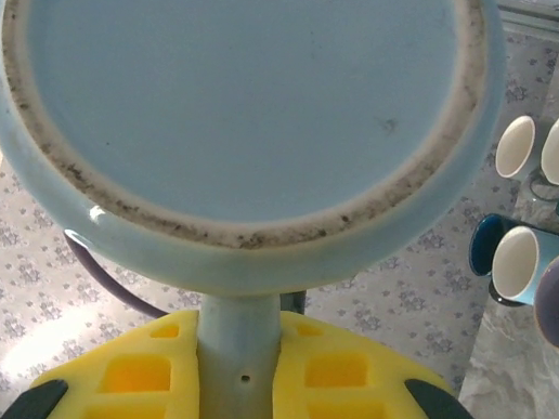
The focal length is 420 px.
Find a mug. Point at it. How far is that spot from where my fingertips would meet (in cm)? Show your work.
Where the fingertips would meet: pixel (234, 332), depth ~ 9.3 cm
Mug: pixel (525, 250), depth ~ 46.7 cm
Forward = object depth - fingertip depth = 46.7 - 9.3 = 37.4 cm
Right of the fingertips ~ 32.9 cm
Down from the fingertips ~ 5.2 cm
Straight-line distance = sqrt(forward**2 + right**2 + down**2) = sqrt(37.4**2 + 32.9**2 + 5.2**2) = 50.1 cm
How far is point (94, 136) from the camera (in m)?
0.074
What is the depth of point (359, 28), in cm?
8.3
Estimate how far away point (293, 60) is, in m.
0.081
